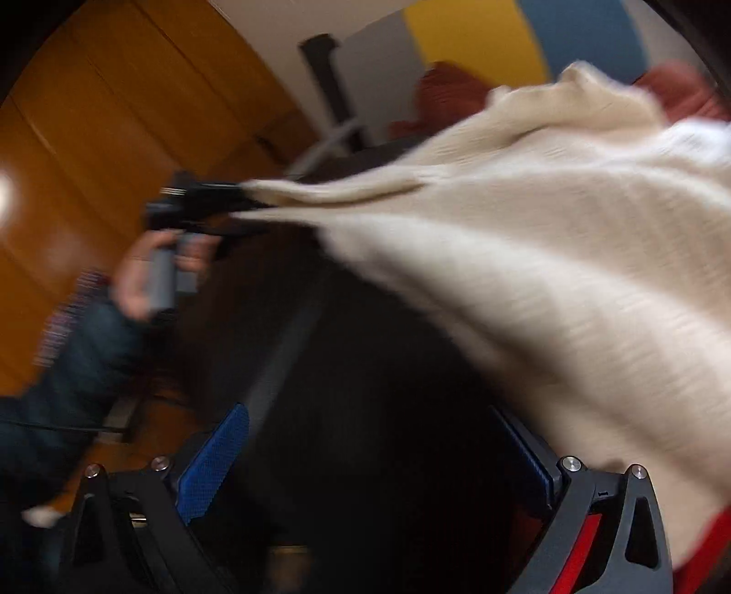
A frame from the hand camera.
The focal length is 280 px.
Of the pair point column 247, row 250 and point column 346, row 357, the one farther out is point column 247, row 250.
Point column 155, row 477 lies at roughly 5 cm from the camera.
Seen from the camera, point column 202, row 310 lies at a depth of 43 cm.
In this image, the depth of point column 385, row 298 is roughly 22 cm.
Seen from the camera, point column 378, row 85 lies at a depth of 81 cm.
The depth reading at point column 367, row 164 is 43 cm.
